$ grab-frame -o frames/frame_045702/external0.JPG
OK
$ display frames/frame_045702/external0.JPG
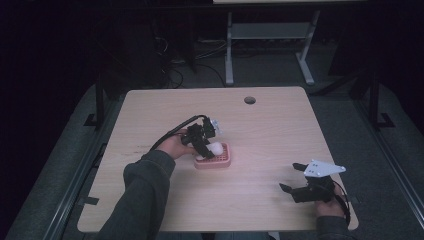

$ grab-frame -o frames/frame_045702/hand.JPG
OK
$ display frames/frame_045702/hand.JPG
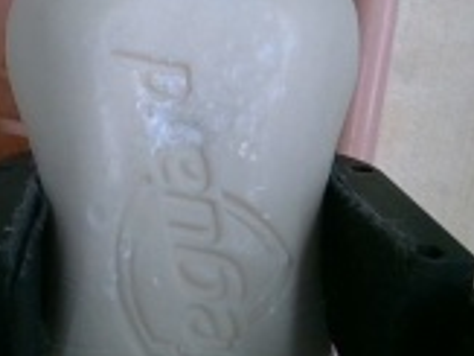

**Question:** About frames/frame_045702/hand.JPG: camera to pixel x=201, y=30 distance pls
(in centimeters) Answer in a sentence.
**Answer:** That's 7.6 centimeters.

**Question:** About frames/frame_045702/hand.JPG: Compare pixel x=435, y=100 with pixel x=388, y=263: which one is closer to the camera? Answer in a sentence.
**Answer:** Pixel x=388, y=263 is the nearer one.

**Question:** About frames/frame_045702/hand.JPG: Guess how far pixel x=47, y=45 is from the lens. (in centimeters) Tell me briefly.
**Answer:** About 7.6 centimeters.

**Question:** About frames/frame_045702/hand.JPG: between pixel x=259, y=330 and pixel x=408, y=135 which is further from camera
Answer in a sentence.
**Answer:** Pixel x=408, y=135, it's more distant.

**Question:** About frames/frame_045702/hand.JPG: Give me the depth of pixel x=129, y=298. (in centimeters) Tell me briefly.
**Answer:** About 7.3 centimeters from the camera.

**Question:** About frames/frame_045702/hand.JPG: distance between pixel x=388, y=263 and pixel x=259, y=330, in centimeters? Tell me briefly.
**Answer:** 1.6 centimeters

